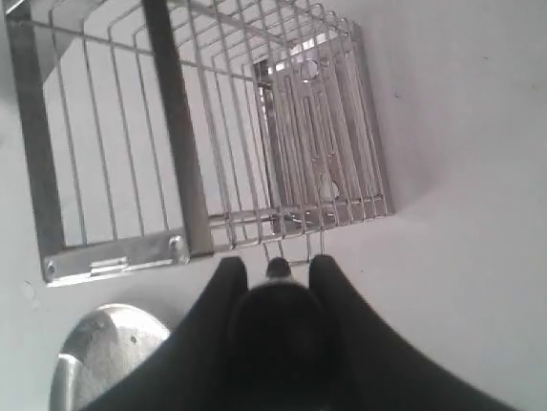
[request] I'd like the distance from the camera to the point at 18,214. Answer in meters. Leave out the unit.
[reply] 0.658
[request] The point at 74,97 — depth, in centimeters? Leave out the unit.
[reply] 61.4
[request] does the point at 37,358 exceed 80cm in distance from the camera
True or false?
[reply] false
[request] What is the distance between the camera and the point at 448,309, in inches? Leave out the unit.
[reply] 12.9
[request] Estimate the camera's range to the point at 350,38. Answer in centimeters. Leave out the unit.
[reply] 38.6
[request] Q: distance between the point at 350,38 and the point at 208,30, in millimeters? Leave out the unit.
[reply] 170
